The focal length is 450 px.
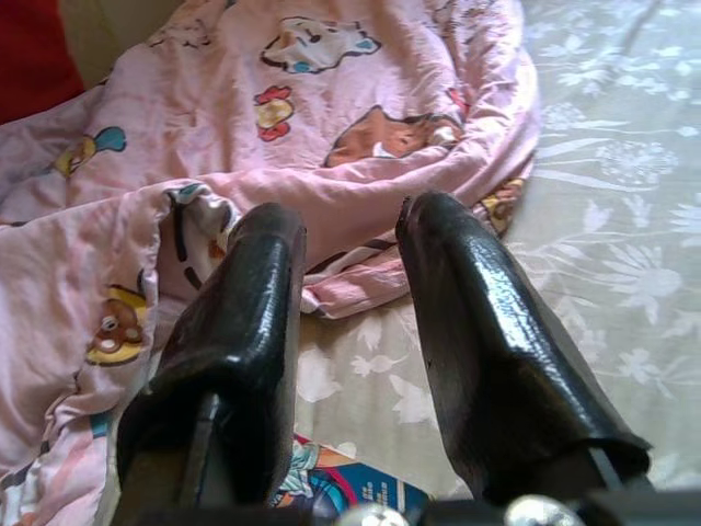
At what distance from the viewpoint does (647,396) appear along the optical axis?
0.342 metres

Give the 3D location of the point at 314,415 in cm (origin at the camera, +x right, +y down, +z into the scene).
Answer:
(-2.6, 13.0, 36.0)

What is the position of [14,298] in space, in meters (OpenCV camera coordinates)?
(-0.286, 0.035, 0.377)

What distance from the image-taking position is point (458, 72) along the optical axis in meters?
0.608

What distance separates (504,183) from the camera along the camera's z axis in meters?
0.461

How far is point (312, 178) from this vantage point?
425mm

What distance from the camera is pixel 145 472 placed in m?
0.062

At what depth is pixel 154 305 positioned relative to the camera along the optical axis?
37.6cm

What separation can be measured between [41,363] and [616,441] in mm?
417

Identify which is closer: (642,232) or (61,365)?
(61,365)

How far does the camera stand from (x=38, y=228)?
40.0 centimetres

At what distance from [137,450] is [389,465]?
0.302m

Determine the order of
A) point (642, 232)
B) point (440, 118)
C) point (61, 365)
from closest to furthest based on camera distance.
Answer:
point (61, 365) < point (642, 232) < point (440, 118)

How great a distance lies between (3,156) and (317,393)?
0.542 m

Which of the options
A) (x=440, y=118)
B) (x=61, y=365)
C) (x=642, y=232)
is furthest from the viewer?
(x=440, y=118)

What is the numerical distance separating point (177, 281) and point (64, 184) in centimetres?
27.8

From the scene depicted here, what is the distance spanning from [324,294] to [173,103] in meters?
0.432

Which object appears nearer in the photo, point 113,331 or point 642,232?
point 113,331

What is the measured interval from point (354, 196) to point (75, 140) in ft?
1.480

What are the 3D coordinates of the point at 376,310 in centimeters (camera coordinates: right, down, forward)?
(2.8, 5.0, 41.6)

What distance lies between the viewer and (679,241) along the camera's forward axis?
43.1 cm

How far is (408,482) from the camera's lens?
32.2cm

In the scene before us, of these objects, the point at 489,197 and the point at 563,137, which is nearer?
the point at 489,197
